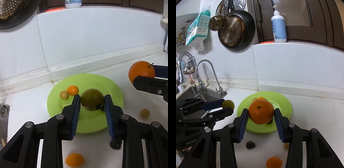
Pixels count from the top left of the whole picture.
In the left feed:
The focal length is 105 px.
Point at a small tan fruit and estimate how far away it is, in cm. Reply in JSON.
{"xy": [64, 95], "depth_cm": 29.0}
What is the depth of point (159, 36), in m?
0.53
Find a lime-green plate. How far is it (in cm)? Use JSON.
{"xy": [114, 88], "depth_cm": 31.7}
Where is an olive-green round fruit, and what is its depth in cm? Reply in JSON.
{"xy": [91, 99], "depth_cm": 11.3}
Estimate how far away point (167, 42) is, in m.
0.54
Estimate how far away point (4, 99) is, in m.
0.29
